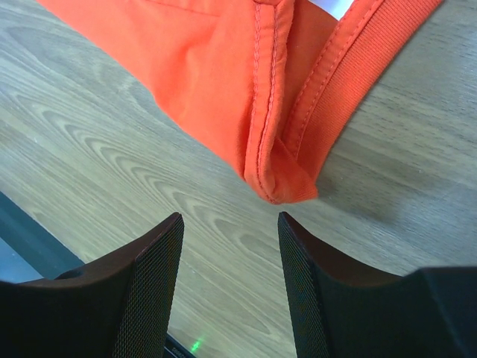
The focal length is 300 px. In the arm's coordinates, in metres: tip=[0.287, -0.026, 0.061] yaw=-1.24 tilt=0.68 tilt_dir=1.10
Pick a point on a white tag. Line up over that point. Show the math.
White tag: at (337, 11)
Where the gripper would land: (268, 185)
Error right in the picture ≈ 0.033 m
Error up in the picture ≈ 0.094 m
Picture right, in the arm's axes = (cos(yaw), sin(yaw)) = (cos(-1.24), sin(-1.24)) = (0.325, -0.946)
Picture up, in the arm's axes = (-sin(yaw), cos(yaw)) = (0.946, 0.325)
Move = error right * picture right + error up * picture up = 0.033 * (0.325, -0.946) + 0.094 * (0.946, 0.325) = (0.100, -0.001) m
Target = tip + move = (0.287, -0.026) + (0.100, -0.001) = (0.387, -0.027) m
Length of the move = sqrt(0.100^2 + (-0.001)^2) = 0.100 m
Lined up already (within 0.02 m)? 0.100 >= 0.02, so no
